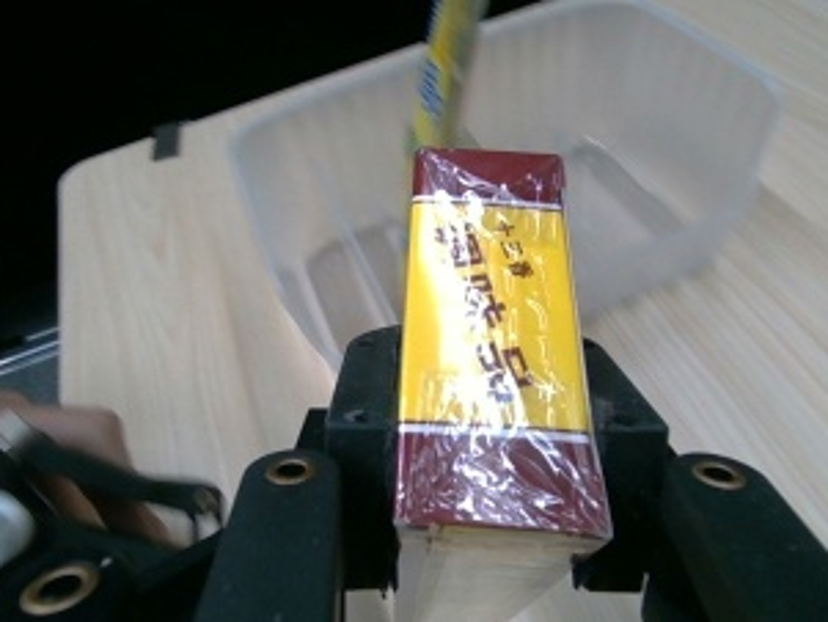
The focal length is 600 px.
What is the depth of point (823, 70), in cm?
40.9
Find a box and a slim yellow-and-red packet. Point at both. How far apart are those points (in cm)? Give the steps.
Box: pixel (601, 86), depth ≈ 36.1 cm
Slim yellow-and-red packet: pixel (496, 449), depth ≈ 7.0 cm
Difference across the image ≈ 19.4 cm
Depth difference = 36.1 − 7.0 = 29.1 cm
Distance = √(difference across the image² + depth difference²) = √(19.4² + 29.1²) = 35.0 cm
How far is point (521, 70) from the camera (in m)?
0.341
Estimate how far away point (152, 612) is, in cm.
6.2
